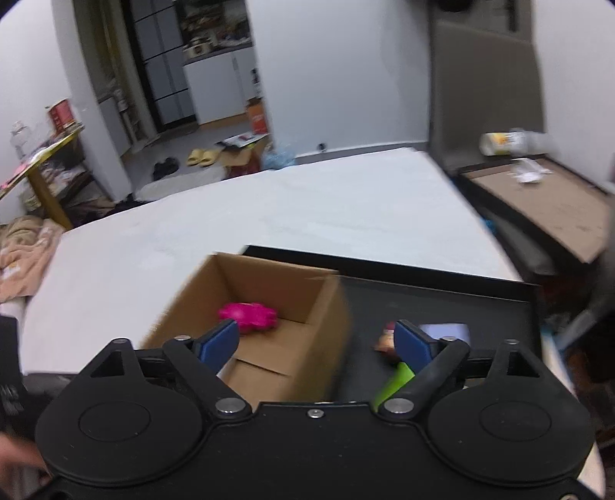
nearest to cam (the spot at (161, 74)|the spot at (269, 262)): The spot at (269, 262).
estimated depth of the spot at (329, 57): 1.14 m.
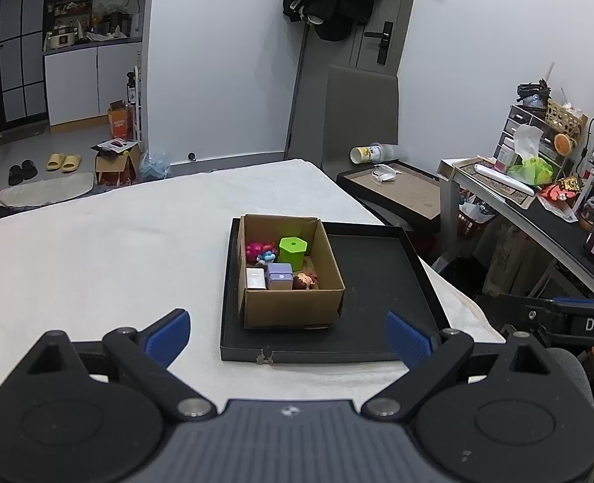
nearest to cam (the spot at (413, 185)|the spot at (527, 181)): The spot at (527, 181).
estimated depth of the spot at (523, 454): 0.04 m.
